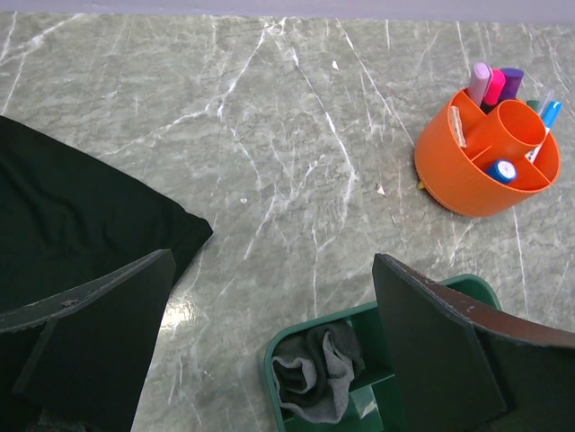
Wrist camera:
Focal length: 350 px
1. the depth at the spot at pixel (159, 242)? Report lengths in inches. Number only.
13.2
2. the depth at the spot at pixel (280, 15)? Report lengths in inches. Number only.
20.0
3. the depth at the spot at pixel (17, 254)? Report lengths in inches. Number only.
11.9
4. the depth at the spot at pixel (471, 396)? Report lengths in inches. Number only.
2.8
